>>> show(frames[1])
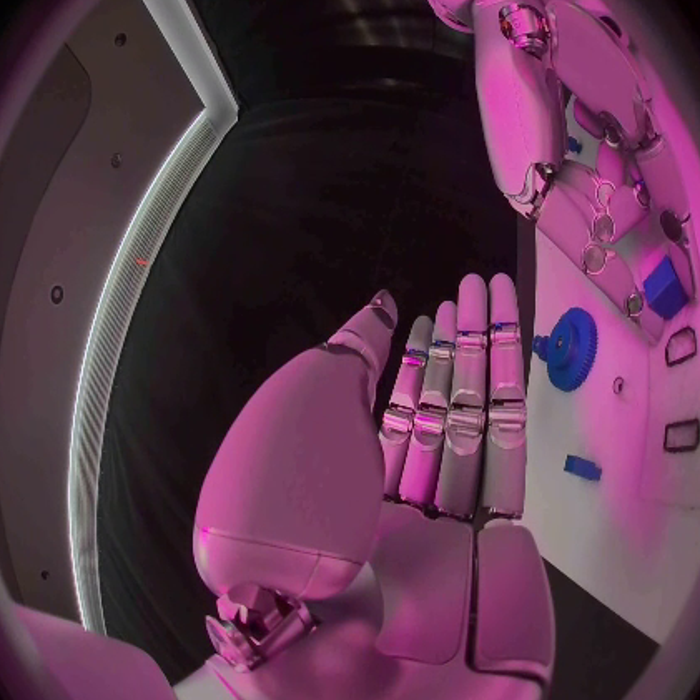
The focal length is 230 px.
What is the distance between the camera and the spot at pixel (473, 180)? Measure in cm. roughly 66.0 cm
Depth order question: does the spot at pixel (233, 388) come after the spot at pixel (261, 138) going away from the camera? no
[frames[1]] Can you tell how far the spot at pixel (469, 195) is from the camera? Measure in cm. roughly 65.0 cm
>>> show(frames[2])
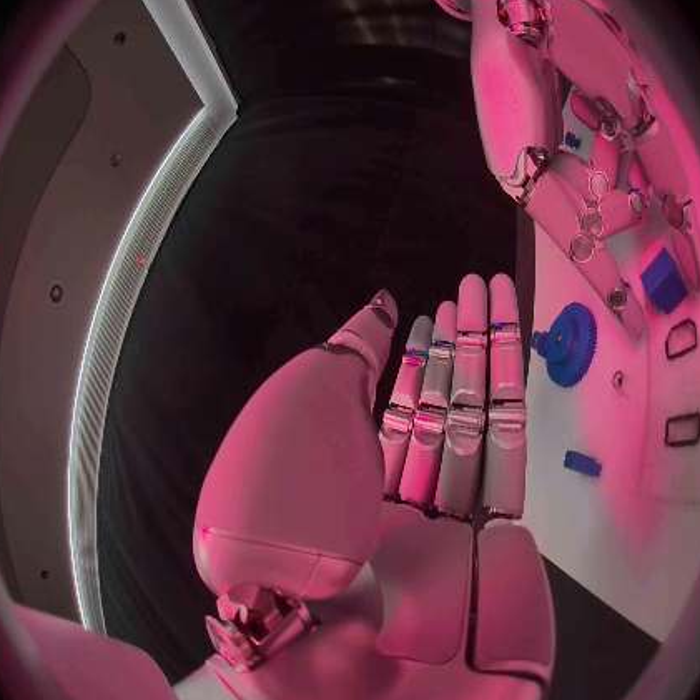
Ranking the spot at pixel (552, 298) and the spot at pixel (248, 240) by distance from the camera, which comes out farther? the spot at pixel (248, 240)
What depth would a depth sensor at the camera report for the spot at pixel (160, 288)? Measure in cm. roughly 88.9 cm
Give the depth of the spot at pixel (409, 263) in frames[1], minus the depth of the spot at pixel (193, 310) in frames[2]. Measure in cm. -14.6 cm
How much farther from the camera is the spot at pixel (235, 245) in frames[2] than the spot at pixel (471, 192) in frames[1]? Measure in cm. 15.9 cm
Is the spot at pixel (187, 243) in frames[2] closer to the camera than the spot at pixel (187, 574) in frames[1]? no
